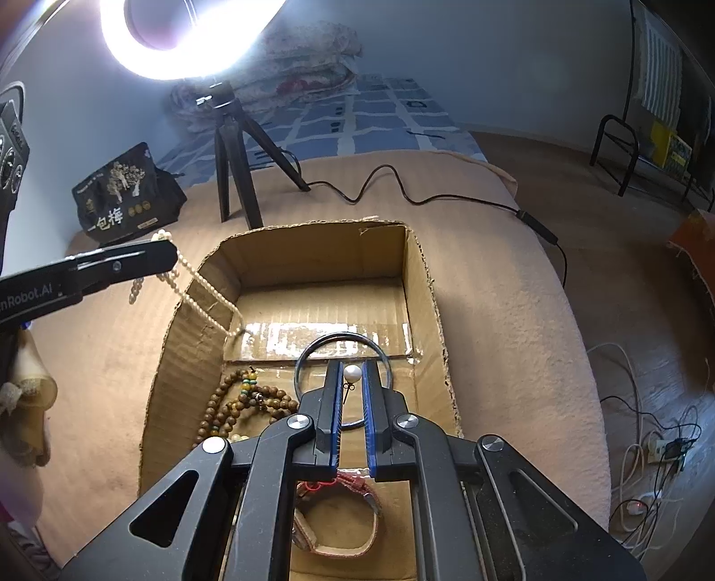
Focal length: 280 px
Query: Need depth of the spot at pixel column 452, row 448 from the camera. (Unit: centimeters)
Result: 7.0 cm
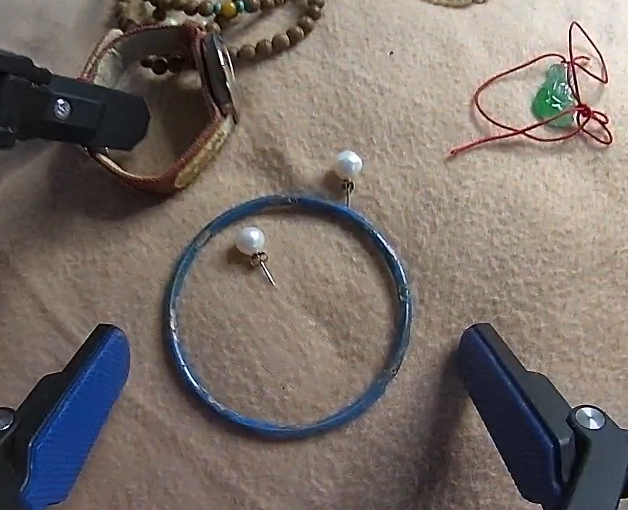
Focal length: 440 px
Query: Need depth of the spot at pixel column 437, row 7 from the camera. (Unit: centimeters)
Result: 15.7 cm
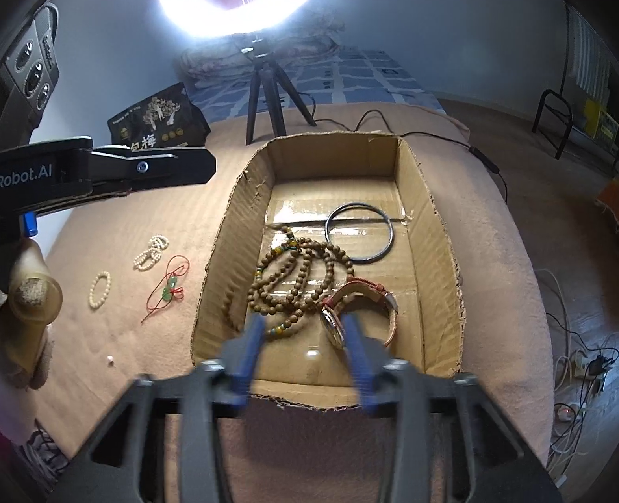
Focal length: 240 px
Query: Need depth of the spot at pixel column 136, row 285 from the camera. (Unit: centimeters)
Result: 25.4 cm
